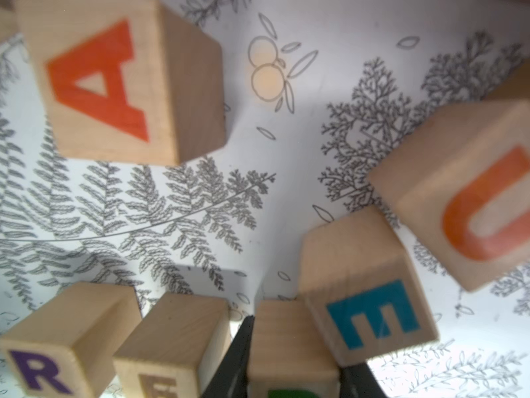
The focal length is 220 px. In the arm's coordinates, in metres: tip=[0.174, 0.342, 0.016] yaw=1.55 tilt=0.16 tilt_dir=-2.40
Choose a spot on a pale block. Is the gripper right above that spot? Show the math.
Pale block: at (168, 358)
Going straight down, the gripper lands at: (292, 318)
Gap right in the image ≈ -0.040 m
Gap up in the image ≈ 0.006 m (as if seen from straight overhead; perspective puts the point's pixel below the landing spot)
Image right, in the arm's axes = (cos(yaw), sin(yaw)) = (cos(1.55), sin(1.55)) = (0.021, 1.000)
Image up, in the arm's axes = (-sin(yaw), cos(yaw)) = (-1.000, 0.021)
Move = gap right * image right + gap up * image up = -0.040 * (0.021, 1.000) + 0.006 * (-1.000, 0.021) = (-0.007, -0.040) m
New position = tip + move = (0.174, 0.342) + (-0.007, -0.040) = (0.167, 0.302) m
Distance to move = sqrt((-0.007)^2 + (-0.040)^2) = 0.041 m
Lined up (within 0.02 m)? 0.041 >= 0.02, so no
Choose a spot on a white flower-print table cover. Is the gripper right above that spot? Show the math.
White flower-print table cover: at (201, 227)
Going straight down, the gripper lands at: (292, 318)
Gap right in the image ≈ -0.037 m
Gap up in the image ≈ 0.040 m
Image right, in the arm's axes = (cos(yaw), sin(yaw)) = (cos(1.55), sin(1.55)) = (0.021, 1.000)
Image up, in the arm's axes = (-sin(yaw), cos(yaw)) = (-1.000, 0.021)
Move = gap right * image right + gap up * image up = -0.037 * (0.021, 1.000) + 0.040 * (-1.000, 0.021) = (-0.041, -0.036) m
New position = tip + move = (0.174, 0.342) + (-0.041, -0.036) = (0.133, 0.306) m
Distance to move = sqrt((-0.041)^2 + (-0.036)^2) = 0.055 m
Lined up (within 0.02 m)? 0.055 >= 0.02, so no
